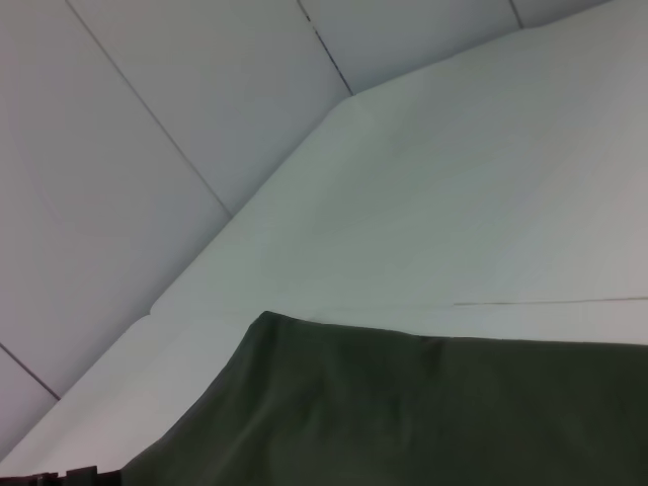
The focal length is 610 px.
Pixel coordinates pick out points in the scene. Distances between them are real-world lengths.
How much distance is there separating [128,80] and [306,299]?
1.665ft

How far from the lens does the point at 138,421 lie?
25.93 inches

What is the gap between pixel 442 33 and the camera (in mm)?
1019

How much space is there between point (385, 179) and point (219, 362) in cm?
31.3

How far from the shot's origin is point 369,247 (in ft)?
2.187

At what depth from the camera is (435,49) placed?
3.434 ft

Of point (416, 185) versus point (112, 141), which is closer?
point (416, 185)

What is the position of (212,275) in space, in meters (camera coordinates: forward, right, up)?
(0.877, -0.168, -0.044)

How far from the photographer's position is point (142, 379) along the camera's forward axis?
74.0cm

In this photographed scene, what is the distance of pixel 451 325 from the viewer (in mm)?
481

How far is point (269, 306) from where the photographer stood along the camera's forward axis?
69.3cm

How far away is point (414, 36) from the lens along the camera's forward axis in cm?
105.2

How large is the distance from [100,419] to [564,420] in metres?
0.551

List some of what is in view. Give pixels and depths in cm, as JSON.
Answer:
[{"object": "plain panelled wall", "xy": [183, 91], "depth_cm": 100.2}]

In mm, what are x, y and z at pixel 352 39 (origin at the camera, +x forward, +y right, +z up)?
(1127, 42, 376)

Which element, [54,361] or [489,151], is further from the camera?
[54,361]

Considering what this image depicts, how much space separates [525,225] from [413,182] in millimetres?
219
